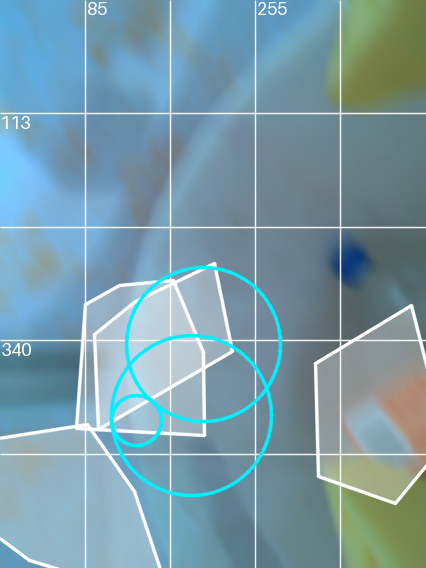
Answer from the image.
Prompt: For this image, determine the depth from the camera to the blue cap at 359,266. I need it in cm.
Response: 27.3

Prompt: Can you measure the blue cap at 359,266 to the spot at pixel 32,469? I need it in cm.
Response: 26.0

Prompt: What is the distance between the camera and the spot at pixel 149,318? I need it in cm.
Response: 19.2

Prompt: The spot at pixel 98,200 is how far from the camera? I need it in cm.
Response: 20.2

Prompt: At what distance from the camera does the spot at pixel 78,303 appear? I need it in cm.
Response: 23.6

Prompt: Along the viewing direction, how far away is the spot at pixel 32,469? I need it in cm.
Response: 19.6

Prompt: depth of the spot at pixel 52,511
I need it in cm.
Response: 18.3

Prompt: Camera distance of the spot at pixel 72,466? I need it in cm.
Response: 21.0

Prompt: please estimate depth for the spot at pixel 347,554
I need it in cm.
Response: 7.7

